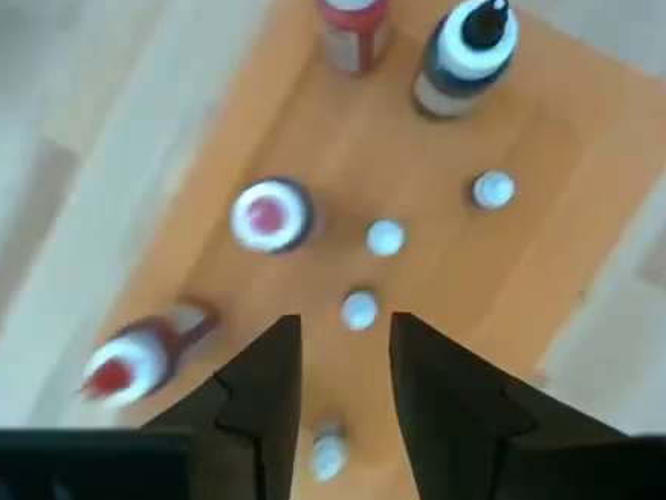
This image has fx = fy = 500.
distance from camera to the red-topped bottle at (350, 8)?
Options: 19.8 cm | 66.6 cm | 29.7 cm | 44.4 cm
19.8 cm

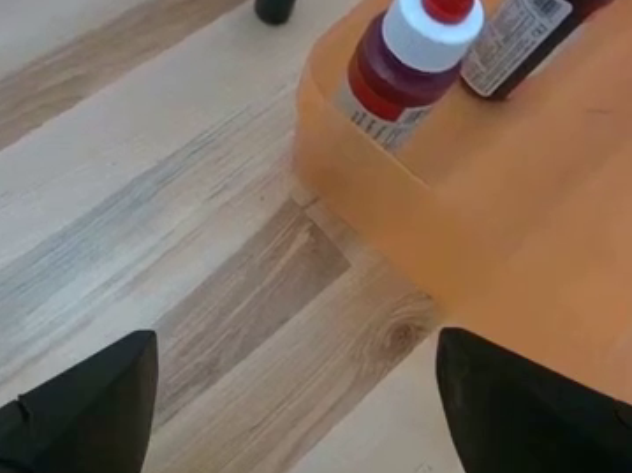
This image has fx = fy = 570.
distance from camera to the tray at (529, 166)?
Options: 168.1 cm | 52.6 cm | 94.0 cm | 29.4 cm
29.4 cm

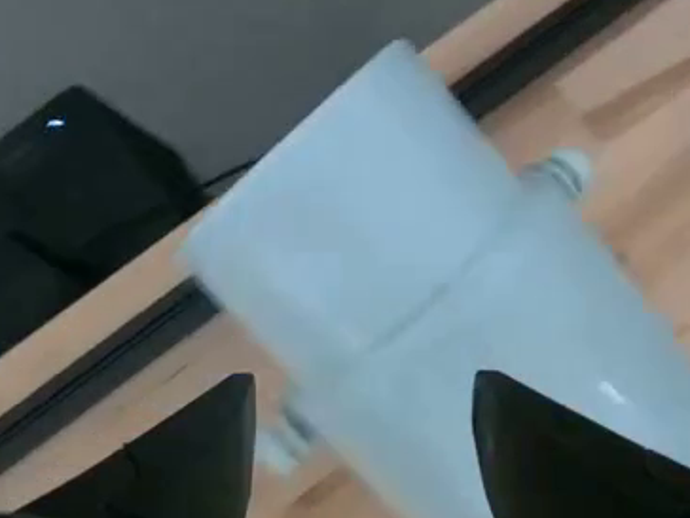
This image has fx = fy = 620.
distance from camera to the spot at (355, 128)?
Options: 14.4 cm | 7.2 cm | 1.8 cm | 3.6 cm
14.4 cm

